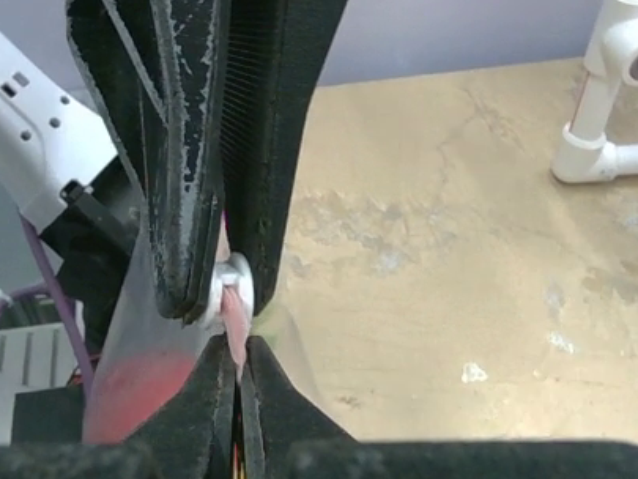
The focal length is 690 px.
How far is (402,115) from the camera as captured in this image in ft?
2.18

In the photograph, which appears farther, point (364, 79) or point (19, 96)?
point (364, 79)

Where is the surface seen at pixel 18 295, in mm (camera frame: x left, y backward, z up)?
(228, -498, -42)

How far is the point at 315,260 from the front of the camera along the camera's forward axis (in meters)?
0.54

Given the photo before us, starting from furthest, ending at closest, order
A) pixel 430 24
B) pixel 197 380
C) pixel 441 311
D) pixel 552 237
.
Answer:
pixel 430 24 > pixel 552 237 > pixel 441 311 > pixel 197 380

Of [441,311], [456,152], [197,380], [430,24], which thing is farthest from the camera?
[430,24]

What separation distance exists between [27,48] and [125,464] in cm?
69.0

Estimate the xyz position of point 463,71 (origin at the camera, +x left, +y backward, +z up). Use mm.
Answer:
(-146, -715, 172)

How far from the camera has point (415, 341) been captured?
0.50m

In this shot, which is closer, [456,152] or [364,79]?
[456,152]

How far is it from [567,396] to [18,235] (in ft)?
1.41

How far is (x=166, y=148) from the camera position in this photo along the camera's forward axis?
12.3 centimetres

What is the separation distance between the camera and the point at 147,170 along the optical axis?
5.61 inches

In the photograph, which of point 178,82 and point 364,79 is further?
point 364,79

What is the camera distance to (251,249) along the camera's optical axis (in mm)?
133

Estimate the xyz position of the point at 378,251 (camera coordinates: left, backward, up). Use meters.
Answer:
(-0.046, -0.553, -0.009)

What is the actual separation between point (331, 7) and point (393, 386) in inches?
14.92

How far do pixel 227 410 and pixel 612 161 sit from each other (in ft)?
1.83

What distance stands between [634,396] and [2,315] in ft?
1.46

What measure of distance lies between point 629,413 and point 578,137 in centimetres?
22.0

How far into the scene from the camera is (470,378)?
1.572 feet

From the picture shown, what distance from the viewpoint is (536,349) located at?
19.54 inches

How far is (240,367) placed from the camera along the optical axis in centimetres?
11.6
